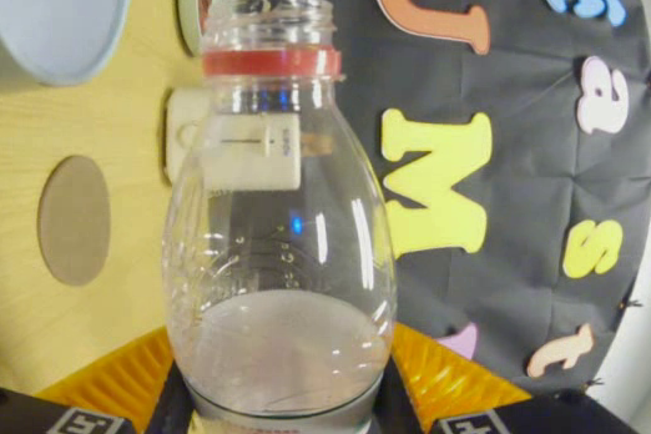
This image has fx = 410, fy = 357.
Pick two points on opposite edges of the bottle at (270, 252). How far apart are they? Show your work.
Real size ≈ 5.7 cm
Edges: (163, 261), (391, 243)
Size in pixels = √((391 - 163)² + (261 - 243)²) = 229 px
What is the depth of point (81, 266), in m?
0.285
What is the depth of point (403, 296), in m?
0.846
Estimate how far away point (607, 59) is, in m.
0.921
